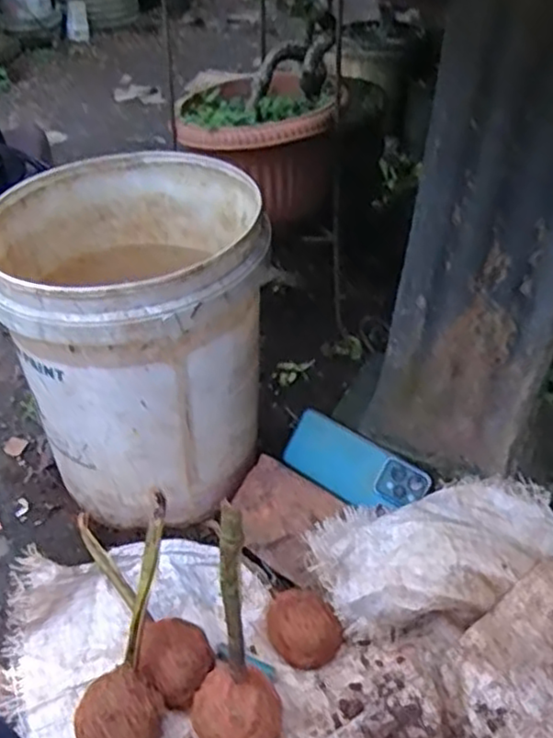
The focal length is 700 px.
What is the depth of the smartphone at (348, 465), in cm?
82.1
